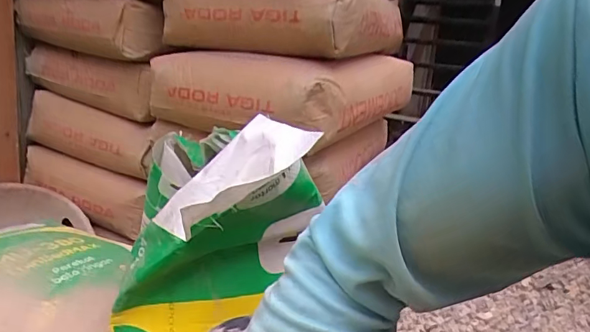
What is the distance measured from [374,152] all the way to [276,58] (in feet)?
1.401

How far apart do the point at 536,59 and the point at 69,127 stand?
3.691 ft

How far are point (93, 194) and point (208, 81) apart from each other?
44.9cm

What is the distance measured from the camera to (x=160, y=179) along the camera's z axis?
58.3 cm

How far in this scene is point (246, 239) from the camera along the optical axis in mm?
469

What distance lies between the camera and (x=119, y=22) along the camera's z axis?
0.947 metres

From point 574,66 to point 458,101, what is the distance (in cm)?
6.3

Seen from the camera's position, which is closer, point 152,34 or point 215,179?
point 215,179

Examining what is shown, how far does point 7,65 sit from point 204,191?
0.898m

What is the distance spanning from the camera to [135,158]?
106.8cm

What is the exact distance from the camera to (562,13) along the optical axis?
209 millimetres

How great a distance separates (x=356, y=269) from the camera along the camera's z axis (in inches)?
11.07

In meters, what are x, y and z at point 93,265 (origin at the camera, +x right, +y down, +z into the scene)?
(-0.308, 0.151, 0.712)

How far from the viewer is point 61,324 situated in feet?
2.005

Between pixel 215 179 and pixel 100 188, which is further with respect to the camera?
pixel 100 188

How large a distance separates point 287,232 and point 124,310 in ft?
0.663

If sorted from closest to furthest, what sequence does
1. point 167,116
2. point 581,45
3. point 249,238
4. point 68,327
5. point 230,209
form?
point 581,45, point 230,209, point 249,238, point 68,327, point 167,116

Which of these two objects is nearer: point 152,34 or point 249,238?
point 249,238

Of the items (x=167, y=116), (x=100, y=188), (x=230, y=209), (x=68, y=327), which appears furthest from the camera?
(x=100, y=188)

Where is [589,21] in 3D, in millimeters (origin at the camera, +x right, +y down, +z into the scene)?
(125, -62, 199)

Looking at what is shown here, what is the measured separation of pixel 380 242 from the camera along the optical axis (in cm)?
27.4

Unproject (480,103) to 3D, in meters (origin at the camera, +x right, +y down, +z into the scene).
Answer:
(0.097, -0.033, 0.245)

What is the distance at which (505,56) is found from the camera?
0.239m
